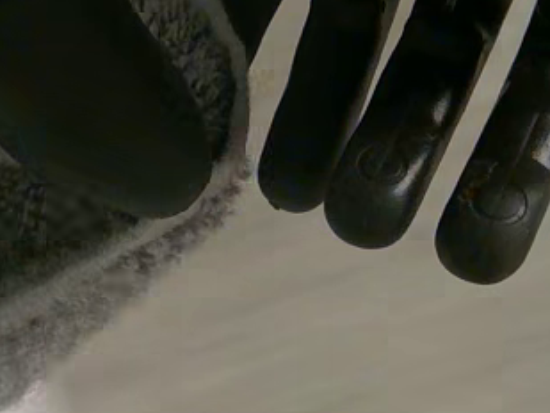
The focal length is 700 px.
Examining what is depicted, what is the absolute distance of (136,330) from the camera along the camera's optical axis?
646 millimetres

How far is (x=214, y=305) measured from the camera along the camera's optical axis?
0.63 m

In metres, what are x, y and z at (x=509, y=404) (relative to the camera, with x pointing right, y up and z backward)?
(0.190, -0.161, -0.557)

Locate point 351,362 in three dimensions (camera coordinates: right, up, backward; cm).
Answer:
(6.5, -13.3, -59.2)

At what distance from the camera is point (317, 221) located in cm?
60.9

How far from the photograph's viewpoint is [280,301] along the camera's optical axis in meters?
0.61

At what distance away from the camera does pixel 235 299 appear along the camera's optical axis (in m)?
0.62

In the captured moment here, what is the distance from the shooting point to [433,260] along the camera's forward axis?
58.2cm

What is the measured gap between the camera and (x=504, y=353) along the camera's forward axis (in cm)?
56.2

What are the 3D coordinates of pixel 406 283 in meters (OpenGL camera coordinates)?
(0.110, -0.065, -0.586)

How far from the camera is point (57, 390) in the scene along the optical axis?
54.0 cm

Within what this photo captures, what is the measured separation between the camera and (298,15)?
63.0 centimetres
